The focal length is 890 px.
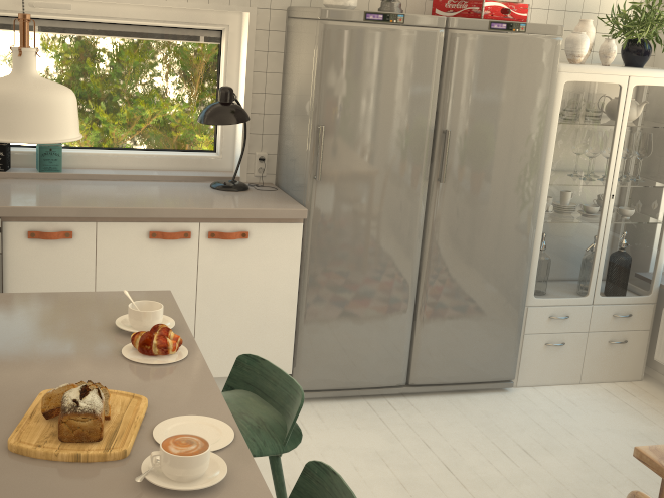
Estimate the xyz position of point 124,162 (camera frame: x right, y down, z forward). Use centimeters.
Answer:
(-99, -41, 419)

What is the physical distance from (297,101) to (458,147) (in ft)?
2.44

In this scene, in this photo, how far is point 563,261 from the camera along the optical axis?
4413 millimetres

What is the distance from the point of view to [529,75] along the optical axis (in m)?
4.02

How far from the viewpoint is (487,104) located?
3985mm

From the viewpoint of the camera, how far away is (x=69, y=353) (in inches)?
86.0

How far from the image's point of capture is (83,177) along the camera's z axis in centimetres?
401

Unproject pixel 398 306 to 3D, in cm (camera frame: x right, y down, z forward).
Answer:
(30, 26, 411)

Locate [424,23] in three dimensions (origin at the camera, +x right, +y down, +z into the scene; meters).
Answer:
(0.39, -0.96, 3.81)

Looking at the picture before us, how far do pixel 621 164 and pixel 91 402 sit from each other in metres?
3.31

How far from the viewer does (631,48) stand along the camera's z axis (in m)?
4.38

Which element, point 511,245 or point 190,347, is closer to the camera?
point 190,347

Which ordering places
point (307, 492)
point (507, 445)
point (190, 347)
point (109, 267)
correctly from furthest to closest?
point (507, 445), point (109, 267), point (190, 347), point (307, 492)

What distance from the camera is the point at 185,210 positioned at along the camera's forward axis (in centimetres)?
360

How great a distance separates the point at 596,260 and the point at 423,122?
122cm

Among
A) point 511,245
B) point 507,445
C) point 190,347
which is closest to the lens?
point 190,347

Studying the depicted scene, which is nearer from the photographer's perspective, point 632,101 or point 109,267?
point 109,267

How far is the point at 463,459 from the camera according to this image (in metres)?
3.72

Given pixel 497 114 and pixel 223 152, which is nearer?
pixel 497 114

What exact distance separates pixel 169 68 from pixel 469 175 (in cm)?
149

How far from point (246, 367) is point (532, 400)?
219cm

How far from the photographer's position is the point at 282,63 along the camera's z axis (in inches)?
164

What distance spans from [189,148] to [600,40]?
2184 mm
